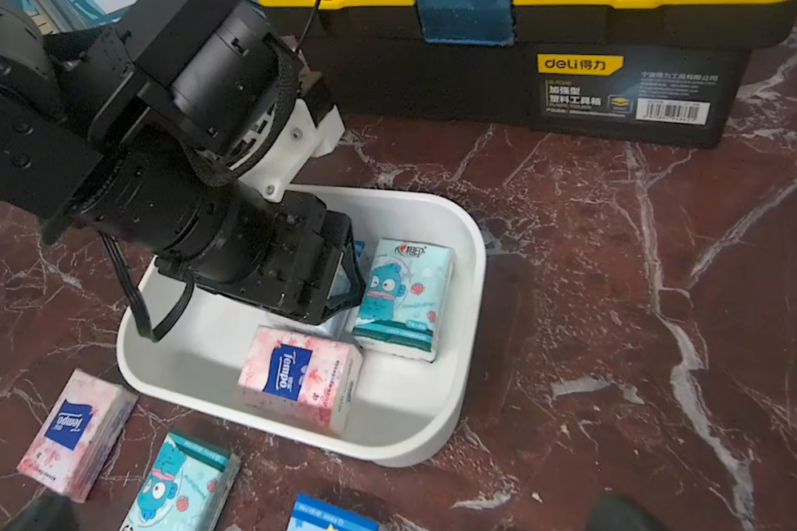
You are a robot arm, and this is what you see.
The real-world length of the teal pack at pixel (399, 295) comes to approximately 7.6cm.
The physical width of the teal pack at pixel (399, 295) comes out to 5.3cm.
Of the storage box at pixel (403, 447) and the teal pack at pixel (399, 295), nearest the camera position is the storage box.
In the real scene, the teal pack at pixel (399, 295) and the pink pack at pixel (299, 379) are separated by 8.5cm, point to point.
